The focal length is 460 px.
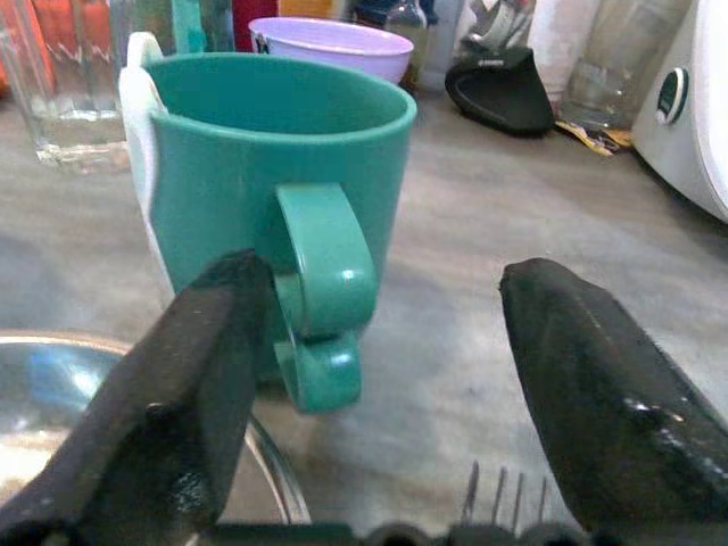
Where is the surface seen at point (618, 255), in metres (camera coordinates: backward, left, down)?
(-0.263, -0.142, -0.006)

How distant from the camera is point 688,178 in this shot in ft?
1.025

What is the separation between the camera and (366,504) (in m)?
0.126

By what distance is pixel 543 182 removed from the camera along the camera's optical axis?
13.45 inches

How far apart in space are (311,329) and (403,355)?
3.46 inches

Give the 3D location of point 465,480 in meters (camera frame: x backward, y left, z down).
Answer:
(-0.136, -0.029, 0.063)

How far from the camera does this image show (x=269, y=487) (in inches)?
3.89

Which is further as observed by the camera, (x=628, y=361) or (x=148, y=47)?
(x=148, y=47)

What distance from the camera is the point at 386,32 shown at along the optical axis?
0.429 metres

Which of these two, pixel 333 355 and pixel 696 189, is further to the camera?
pixel 696 189

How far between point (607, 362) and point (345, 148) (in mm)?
70

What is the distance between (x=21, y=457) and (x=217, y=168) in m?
0.091

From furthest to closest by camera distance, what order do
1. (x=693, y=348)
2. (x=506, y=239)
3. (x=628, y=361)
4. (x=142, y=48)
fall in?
(x=506, y=239) → (x=693, y=348) → (x=142, y=48) → (x=628, y=361)

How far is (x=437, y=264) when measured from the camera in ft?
0.761

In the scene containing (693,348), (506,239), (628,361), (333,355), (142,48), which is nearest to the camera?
(628,361)

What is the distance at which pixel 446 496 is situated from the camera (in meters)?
0.131

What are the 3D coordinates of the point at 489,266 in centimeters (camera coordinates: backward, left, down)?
(-23.7, -6.2, 0.0)

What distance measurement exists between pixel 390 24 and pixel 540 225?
0.277 metres

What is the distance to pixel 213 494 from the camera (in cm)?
6.7

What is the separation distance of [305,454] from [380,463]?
0.022 metres

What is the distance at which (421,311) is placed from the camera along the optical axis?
199 mm

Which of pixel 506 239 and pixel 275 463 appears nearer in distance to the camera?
pixel 275 463

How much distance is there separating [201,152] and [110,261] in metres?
0.130
